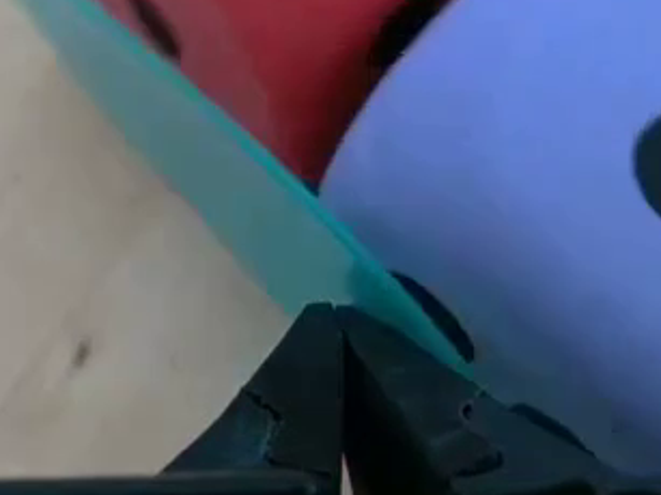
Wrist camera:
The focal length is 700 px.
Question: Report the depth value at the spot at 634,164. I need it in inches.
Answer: 3.4

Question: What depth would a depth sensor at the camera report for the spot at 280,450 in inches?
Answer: 2.5

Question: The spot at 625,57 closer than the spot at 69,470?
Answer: Yep

